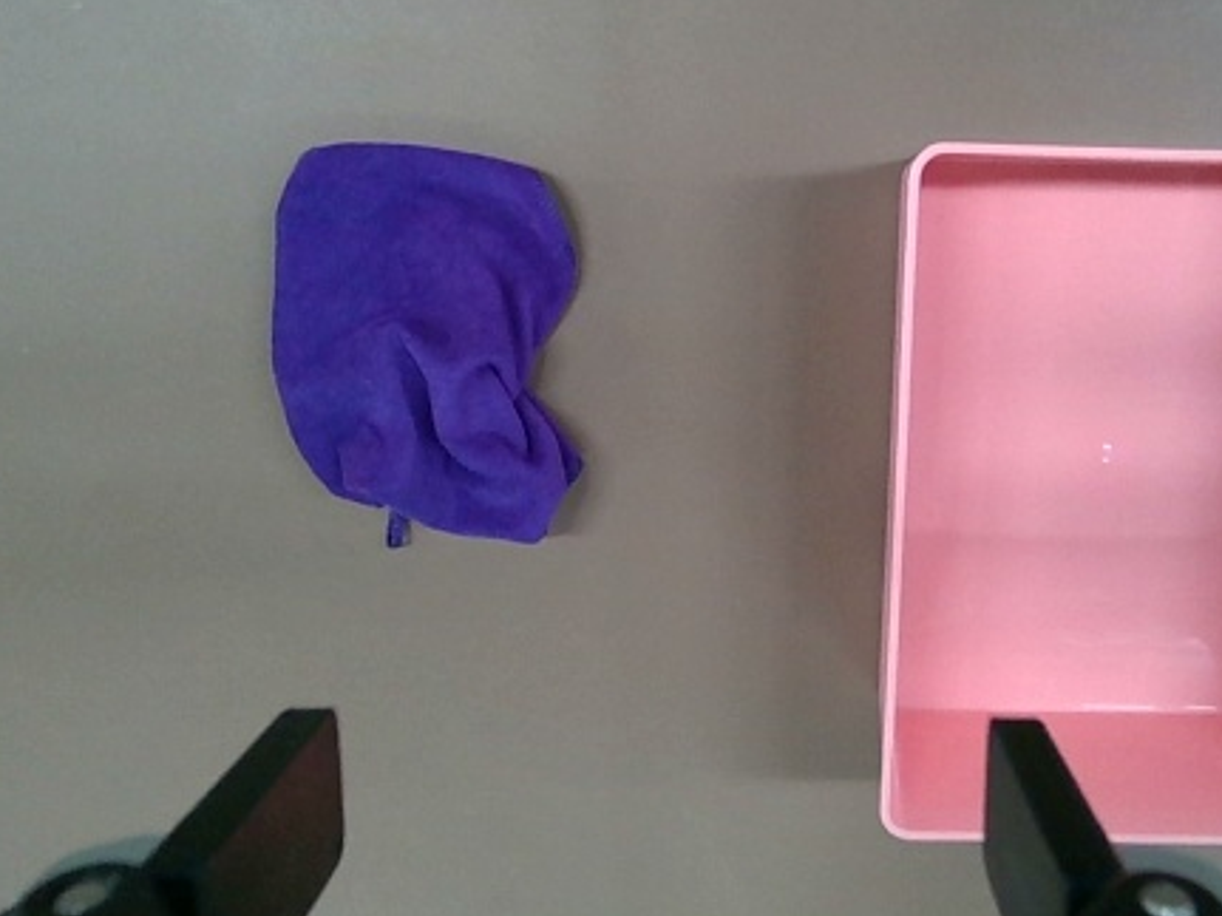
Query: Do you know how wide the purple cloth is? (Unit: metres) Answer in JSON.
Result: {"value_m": 0.134}
